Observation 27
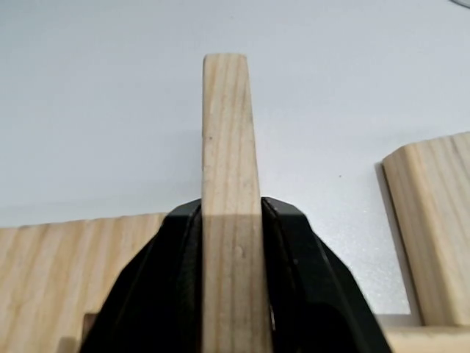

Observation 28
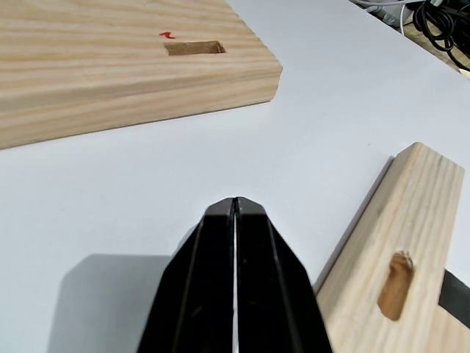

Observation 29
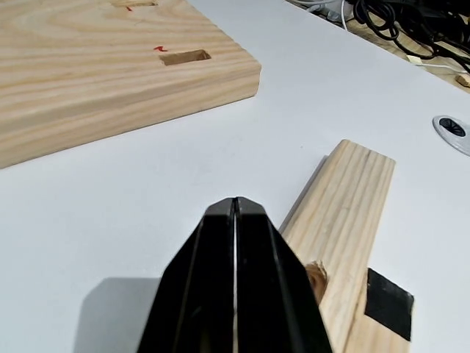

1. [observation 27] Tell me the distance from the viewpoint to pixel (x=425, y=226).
7.8 centimetres
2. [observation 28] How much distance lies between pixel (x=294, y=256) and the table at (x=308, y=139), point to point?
10.5 centimetres
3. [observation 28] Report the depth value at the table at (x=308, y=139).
15.1 centimetres
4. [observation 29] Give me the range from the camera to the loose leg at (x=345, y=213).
10.9 centimetres
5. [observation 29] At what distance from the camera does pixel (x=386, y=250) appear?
12.4 centimetres
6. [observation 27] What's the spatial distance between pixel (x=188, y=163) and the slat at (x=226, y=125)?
3.6 centimetres
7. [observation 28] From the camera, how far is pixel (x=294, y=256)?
6.6 centimetres
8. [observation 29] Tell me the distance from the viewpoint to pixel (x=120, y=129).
13.5 centimetres
